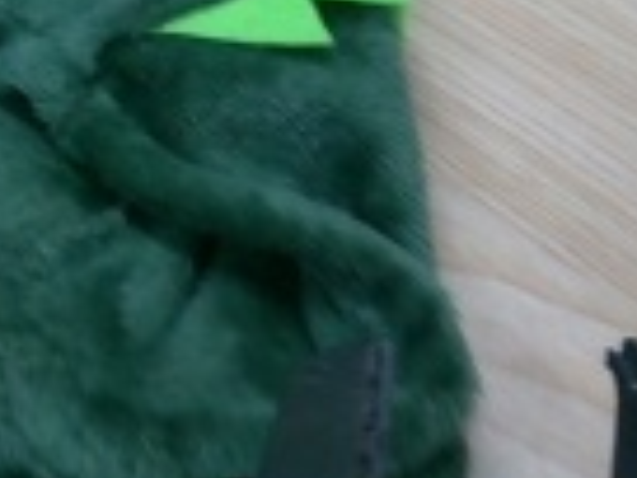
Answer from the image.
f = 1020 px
The estimated depth of the spot at pixel [142, 39] from the camera is 165 mm.
The camera depth at the spot at pixel [114, 330] is 147 mm.
Of the spot at pixel [428, 250] and the spot at pixel [381, 269], the more distant from the viewpoint is the spot at pixel [428, 250].
The z-distance from the camera to the spot at pixel [119, 246] is 154 mm.
The distance separating the spot at pixel [142, 39] and the spot at pixel [208, 283] is roughly 41 mm.
The distance from the camera to the spot at pixel [213, 53] is 164 mm.
Measured from the camera, the spot at pixel [208, 283] is 152 mm away.
